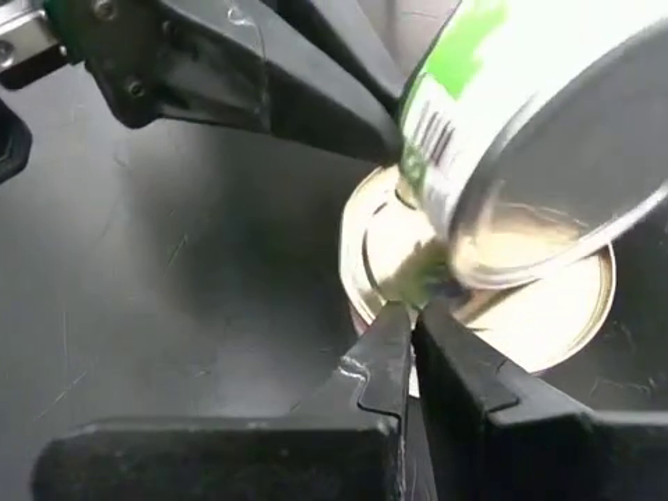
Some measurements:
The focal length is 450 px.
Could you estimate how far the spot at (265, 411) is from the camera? 6.2 in
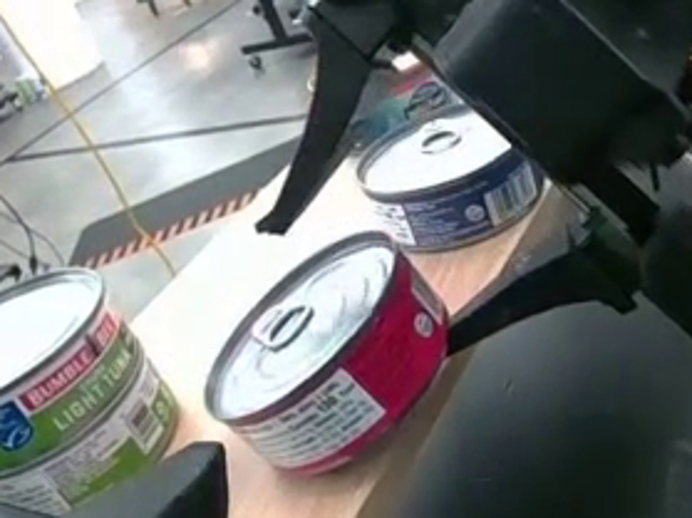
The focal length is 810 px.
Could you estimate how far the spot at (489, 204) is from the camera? 13.7 in
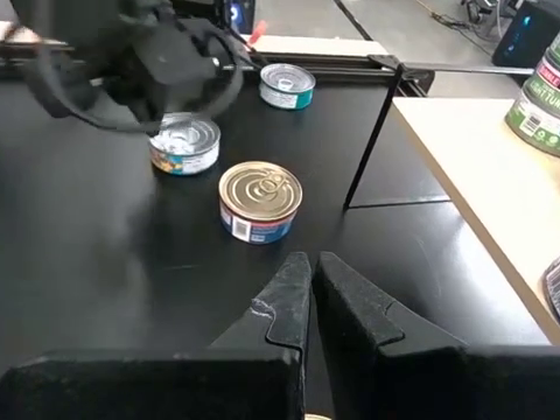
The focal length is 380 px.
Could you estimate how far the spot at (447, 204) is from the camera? 19.3 in
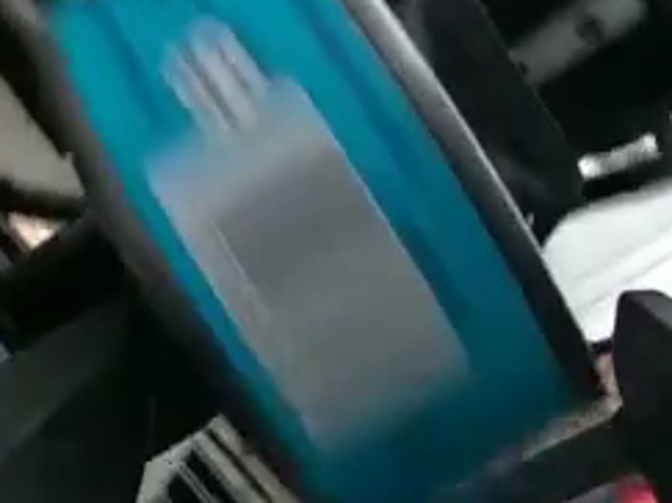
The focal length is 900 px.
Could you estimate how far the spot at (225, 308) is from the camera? 3.4 in
